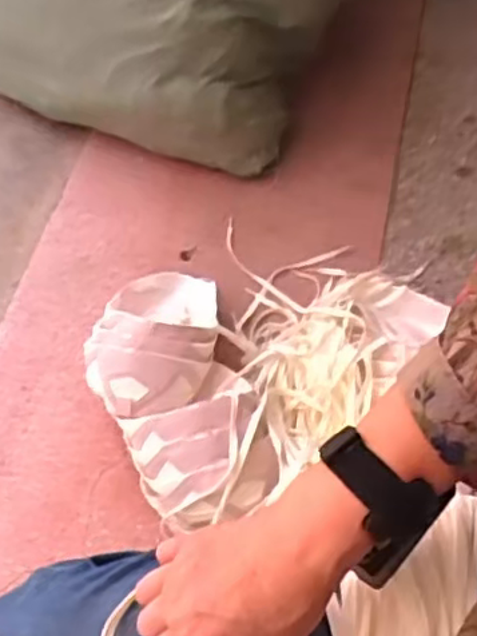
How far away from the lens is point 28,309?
111.1cm

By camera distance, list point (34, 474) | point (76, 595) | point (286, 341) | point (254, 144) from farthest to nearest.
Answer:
point (254, 144), point (286, 341), point (34, 474), point (76, 595)

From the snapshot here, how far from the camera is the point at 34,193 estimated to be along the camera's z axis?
127.2 centimetres

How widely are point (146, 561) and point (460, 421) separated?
23.1cm

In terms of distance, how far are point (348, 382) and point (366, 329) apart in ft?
0.259

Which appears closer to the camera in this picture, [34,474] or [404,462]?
[404,462]

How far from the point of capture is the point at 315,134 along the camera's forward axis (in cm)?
130.3

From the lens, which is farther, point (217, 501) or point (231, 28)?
point (231, 28)

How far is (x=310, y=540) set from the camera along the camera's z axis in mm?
364

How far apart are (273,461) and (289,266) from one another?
1.374 feet

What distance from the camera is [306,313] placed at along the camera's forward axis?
107.5 centimetres

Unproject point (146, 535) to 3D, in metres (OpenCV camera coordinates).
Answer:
(-0.112, 0.263, 0.912)

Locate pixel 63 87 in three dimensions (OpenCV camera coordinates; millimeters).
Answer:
(-266, -345, 1194)

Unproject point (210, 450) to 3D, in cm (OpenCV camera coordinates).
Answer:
(-3.0, 14.3, 81.7)

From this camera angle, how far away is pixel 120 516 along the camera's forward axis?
3.027ft

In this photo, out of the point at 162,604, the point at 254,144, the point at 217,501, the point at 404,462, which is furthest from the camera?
the point at 254,144

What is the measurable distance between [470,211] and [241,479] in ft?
2.263

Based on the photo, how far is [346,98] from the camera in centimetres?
134.3

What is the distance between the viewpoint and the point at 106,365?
89.2 cm

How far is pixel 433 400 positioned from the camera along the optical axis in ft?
1.161

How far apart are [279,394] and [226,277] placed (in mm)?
259

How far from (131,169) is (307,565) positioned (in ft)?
3.326

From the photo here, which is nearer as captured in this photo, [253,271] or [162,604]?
[162,604]
